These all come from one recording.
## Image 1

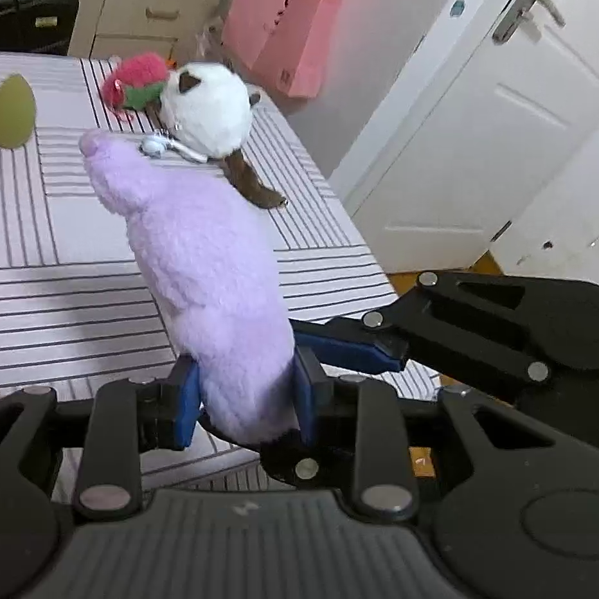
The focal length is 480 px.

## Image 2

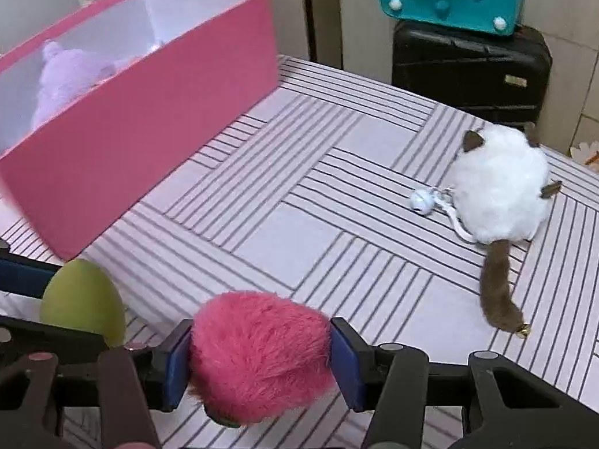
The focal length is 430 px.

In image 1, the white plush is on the left.
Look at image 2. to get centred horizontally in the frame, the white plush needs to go left.
